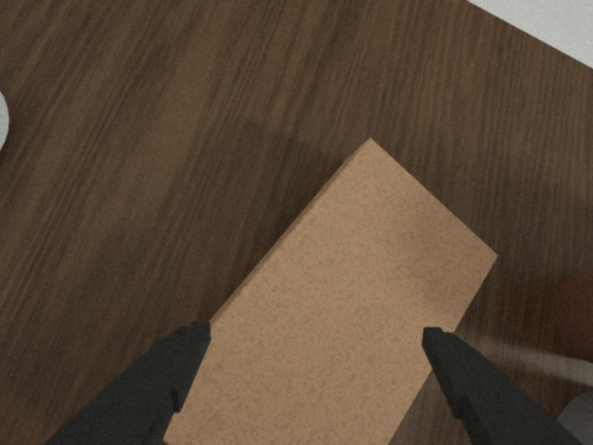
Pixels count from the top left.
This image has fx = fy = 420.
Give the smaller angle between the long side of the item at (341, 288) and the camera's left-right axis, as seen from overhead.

51 deg.

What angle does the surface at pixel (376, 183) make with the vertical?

90 deg.

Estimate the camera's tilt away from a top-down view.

20 deg.

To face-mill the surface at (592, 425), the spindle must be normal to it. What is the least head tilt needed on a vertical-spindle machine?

90 deg.

